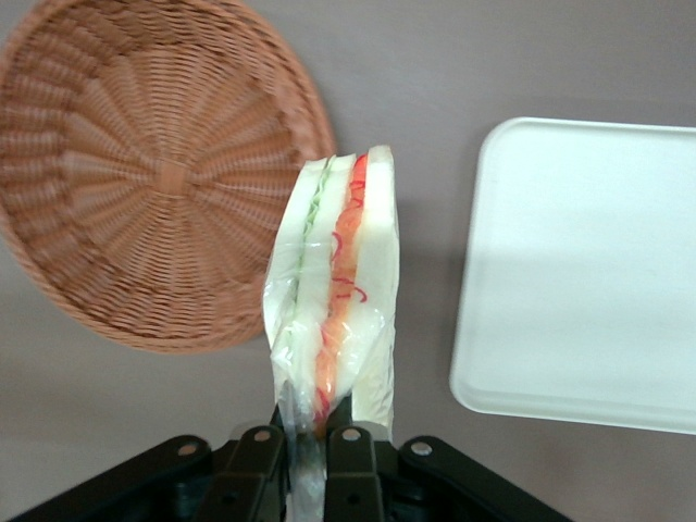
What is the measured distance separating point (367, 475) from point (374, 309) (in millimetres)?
64

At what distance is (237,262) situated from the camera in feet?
1.247

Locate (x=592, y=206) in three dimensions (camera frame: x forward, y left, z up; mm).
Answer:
(357, -205, 52)

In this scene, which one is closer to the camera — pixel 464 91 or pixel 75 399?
pixel 464 91

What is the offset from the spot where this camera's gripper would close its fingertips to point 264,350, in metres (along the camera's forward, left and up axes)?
(0.251, 0.073, -0.030)

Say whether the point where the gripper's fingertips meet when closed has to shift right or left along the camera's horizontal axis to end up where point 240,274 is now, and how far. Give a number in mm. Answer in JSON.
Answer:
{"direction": "left", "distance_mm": 88}

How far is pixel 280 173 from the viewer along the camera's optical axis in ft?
1.169

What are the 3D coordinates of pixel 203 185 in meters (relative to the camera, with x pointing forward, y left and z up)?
(0.364, 0.127, 0.070)

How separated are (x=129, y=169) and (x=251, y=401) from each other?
25.0cm

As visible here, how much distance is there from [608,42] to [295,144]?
0.260m

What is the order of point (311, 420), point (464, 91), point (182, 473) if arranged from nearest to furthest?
point (182, 473) → point (311, 420) → point (464, 91)

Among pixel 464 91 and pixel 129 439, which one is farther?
pixel 129 439

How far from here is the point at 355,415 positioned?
14.0cm

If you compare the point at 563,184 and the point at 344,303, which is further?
the point at 563,184

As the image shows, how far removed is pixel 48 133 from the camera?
0.360m

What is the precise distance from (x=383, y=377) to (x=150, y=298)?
31.1cm

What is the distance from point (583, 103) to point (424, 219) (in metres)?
0.157

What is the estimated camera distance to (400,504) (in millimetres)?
107

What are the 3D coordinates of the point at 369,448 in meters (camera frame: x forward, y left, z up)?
(0.111, -0.005, -0.048)

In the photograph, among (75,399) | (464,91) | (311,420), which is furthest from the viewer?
(75,399)

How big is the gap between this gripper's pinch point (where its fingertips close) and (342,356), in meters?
0.034

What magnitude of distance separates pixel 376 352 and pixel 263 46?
245 mm

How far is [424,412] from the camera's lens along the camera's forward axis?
415 mm

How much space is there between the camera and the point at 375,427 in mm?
128

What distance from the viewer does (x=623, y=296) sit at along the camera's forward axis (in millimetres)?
371

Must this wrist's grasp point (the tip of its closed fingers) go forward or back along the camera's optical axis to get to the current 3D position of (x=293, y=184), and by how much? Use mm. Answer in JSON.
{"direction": "forward", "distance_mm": 196}

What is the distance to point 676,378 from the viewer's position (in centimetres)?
38.4
